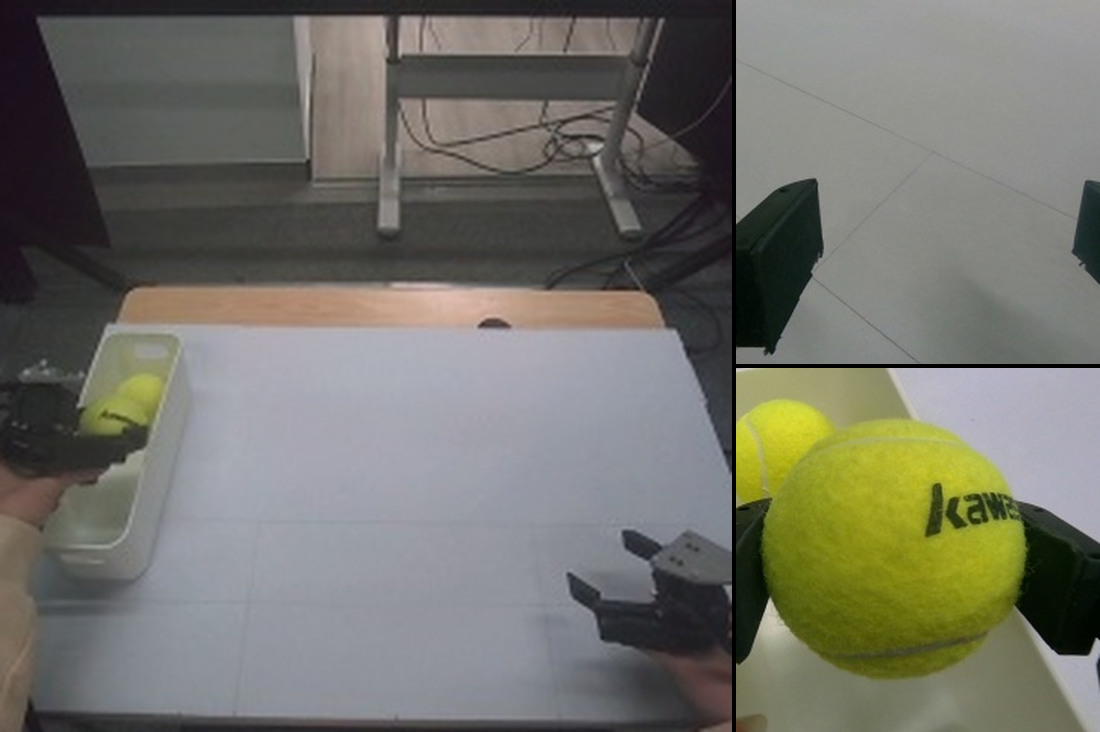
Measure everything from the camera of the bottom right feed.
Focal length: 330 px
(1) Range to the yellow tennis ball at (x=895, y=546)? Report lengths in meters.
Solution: About 0.07 m from the camera.
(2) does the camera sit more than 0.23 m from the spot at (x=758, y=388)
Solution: No.
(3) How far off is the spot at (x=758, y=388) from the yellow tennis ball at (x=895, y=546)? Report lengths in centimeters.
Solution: About 18 cm apart.
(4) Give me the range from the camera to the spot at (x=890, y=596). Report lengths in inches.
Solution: Estimated at 3 in.
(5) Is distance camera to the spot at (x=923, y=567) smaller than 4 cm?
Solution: No.
